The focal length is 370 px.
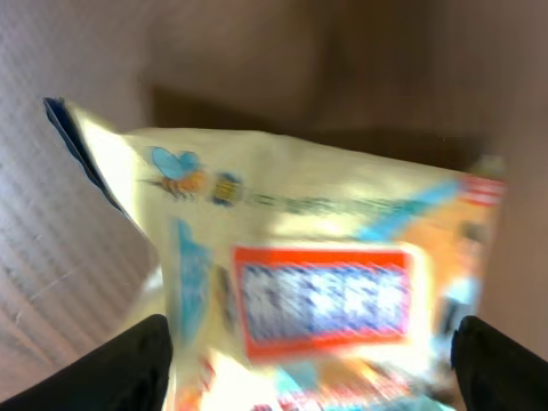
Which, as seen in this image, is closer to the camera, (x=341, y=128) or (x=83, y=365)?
(x=83, y=365)

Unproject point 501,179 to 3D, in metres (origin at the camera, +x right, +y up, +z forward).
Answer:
(0.142, 0.016, 0.218)

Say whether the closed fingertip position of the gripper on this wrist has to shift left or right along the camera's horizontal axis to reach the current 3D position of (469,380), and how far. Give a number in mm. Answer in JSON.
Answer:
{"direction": "right", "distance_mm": 38}

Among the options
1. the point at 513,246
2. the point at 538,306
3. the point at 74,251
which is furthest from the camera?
the point at 538,306

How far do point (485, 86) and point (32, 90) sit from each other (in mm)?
208

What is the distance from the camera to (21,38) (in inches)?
5.27

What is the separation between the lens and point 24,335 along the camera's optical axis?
17.4 cm

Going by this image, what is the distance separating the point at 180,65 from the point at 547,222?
0.261 metres

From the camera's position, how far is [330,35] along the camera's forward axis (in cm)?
16.0

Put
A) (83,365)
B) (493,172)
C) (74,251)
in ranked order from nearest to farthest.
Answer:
1. (83,365)
2. (74,251)
3. (493,172)

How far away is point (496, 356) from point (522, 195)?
0.663 feet

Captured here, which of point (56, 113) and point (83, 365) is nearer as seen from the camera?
point (83, 365)

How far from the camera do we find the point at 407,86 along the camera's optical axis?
179 mm

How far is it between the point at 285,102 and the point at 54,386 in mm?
133

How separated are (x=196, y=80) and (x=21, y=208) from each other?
3.34 inches

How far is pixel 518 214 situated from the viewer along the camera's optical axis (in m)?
0.235

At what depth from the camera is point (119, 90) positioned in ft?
0.482

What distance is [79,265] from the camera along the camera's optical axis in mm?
169

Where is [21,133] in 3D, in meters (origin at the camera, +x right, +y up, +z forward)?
(-0.092, 0.027, 0.144)

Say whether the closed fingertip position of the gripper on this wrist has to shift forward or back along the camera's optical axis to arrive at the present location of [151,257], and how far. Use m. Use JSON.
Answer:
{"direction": "forward", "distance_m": 0.082}

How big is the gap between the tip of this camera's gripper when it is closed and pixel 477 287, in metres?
0.210

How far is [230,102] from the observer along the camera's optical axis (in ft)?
0.523

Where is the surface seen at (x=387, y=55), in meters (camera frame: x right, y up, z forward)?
(0.054, 0.071, 0.170)

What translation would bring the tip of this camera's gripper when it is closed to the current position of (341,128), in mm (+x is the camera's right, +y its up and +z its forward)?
(25, 71, 83)

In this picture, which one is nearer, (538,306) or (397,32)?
(397,32)

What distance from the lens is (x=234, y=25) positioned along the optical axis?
0.487ft
